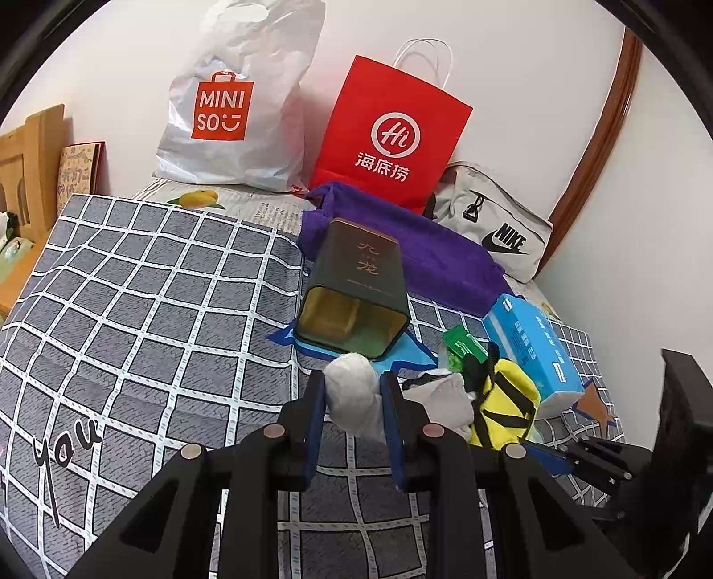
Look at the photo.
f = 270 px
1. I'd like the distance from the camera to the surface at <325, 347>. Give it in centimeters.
22.7 cm
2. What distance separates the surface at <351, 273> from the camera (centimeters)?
20.7 cm
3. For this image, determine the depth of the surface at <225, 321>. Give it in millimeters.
201 mm
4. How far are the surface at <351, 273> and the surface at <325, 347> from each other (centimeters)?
6.6 cm
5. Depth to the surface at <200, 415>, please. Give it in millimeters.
143 mm
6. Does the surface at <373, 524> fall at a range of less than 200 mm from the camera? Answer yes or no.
Yes
